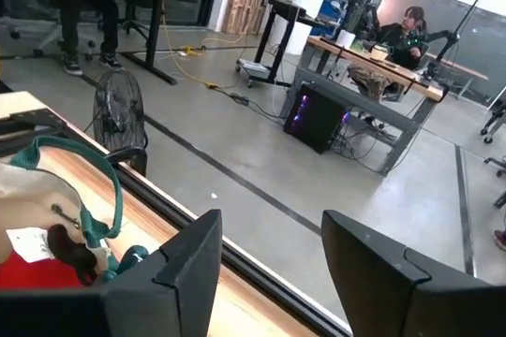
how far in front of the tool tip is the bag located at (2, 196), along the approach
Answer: Looks like 14.3 centimetres.
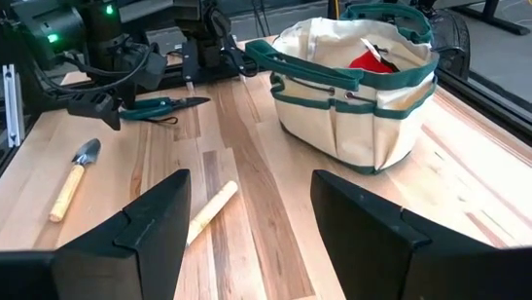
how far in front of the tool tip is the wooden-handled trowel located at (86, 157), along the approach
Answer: Looks like 33.9 centimetres.
